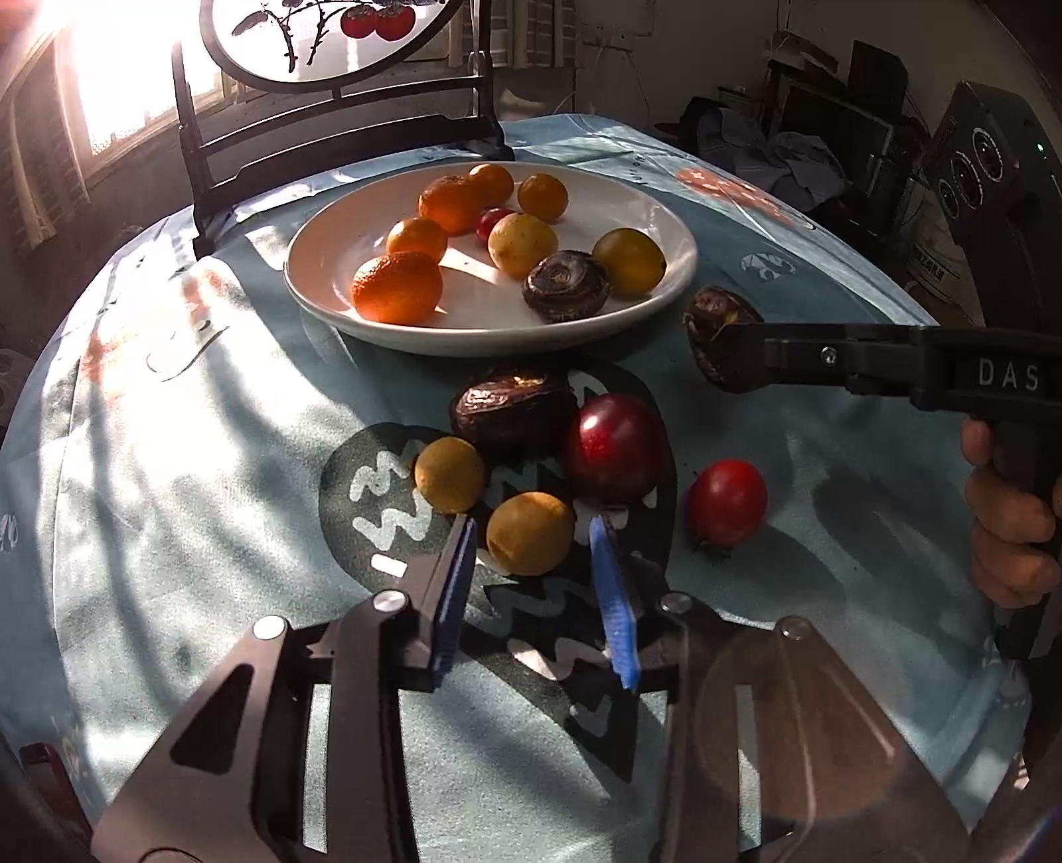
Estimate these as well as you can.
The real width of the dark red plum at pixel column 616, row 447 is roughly 36 millimeters.
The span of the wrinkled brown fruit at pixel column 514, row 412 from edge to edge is 32 millimeters.
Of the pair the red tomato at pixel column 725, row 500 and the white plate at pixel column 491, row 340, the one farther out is the white plate.
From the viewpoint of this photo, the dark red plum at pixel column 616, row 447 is 129 millimeters away.
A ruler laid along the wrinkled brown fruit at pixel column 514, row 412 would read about 45 millimeters.
